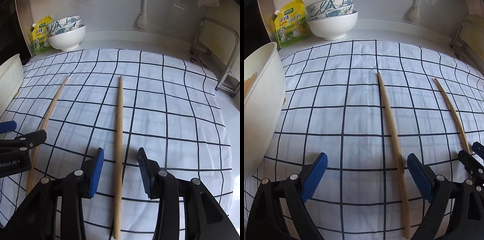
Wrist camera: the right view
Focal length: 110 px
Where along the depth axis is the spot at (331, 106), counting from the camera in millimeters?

145

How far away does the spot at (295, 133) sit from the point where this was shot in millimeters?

128

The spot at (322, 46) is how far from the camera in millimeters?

196

